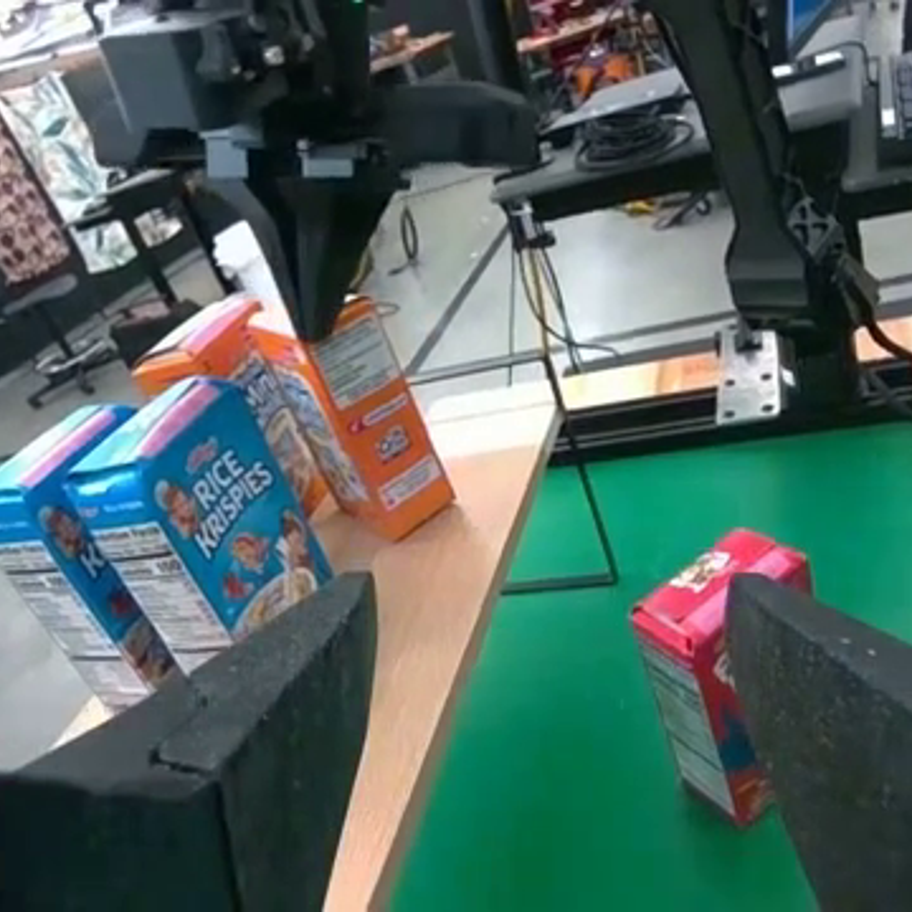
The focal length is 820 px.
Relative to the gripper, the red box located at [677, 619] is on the right.
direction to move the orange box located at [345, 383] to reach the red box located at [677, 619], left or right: right
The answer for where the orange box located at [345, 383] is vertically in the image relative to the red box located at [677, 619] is up.
